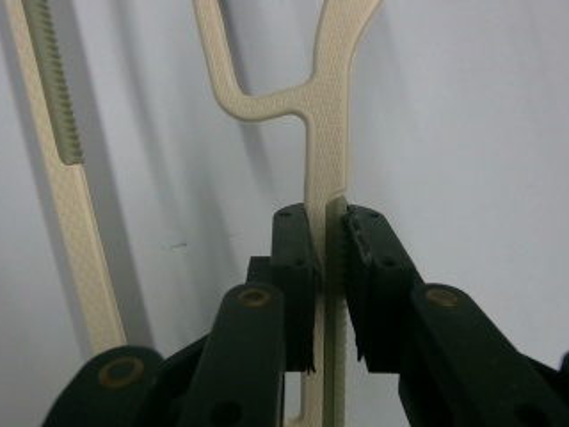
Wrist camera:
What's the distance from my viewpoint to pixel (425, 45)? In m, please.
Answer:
roughly 0.180 m
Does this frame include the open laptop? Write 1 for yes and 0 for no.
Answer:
0
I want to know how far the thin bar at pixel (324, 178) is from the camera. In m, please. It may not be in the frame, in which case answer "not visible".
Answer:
roughly 0.086 m
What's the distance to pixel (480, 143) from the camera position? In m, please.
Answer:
roughly 0.187 m
